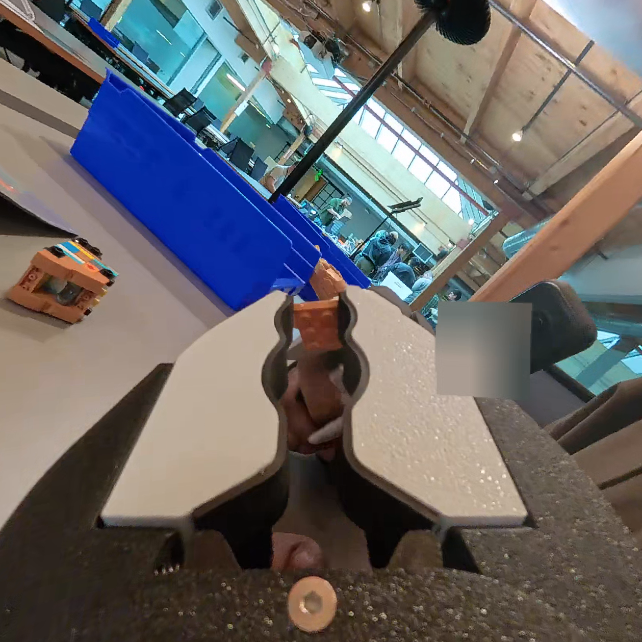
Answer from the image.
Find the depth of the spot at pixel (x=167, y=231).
~46.3 centimeters.
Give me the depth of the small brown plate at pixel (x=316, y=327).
~14.9 centimeters.
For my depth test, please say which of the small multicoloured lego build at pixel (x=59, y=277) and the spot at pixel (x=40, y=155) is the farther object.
The spot at pixel (x=40, y=155).
